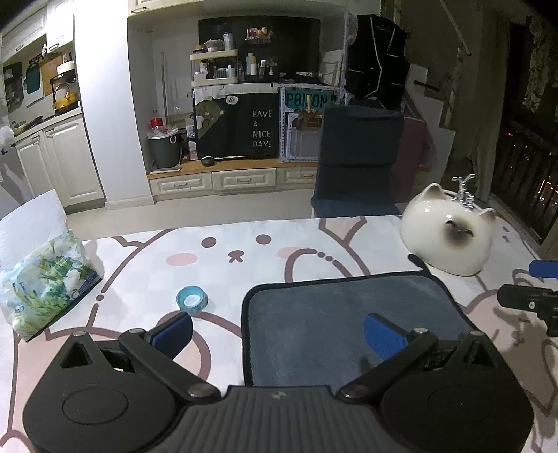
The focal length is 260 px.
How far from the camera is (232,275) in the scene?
363mm

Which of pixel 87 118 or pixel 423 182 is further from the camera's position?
pixel 423 182

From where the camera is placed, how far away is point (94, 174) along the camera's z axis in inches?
65.74

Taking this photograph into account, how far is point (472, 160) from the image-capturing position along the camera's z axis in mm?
2199

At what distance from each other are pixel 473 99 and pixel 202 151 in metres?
2.82

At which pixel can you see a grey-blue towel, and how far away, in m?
[348, 313], 0.308 m

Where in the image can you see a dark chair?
(355, 160)

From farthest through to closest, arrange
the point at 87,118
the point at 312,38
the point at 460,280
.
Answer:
the point at 312,38 > the point at 87,118 > the point at 460,280

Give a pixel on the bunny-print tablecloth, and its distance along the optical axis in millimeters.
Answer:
(243,251), 398 millimeters

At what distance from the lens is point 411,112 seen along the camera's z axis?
1.64 metres

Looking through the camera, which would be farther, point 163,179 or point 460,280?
point 163,179

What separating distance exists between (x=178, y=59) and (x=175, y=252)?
207.3cm

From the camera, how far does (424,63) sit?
136.7 centimetres

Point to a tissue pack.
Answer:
[45,282]

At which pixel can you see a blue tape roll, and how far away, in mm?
(191,299), 323 mm

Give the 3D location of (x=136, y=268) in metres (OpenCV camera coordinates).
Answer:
(-0.222, 0.022, 0.366)

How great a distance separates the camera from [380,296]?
1.078 feet

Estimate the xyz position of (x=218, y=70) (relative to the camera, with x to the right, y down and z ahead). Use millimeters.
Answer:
(-421, -1289, 1454)

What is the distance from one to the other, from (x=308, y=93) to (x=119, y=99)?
4.380 feet

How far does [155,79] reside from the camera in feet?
5.30

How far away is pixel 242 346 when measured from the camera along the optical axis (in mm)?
267

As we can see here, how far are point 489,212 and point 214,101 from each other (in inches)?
71.14

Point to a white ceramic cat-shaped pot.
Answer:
(450, 233)
